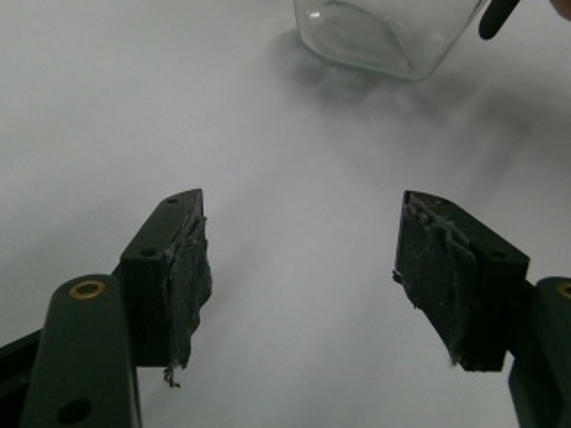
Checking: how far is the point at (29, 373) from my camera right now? approximately 2.3 inches
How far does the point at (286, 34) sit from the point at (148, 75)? approximately 3.5 inches
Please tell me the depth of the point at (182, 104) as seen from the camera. approximately 7.0 inches
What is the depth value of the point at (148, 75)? approximately 7.0 inches
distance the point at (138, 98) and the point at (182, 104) approximately 0.8 inches
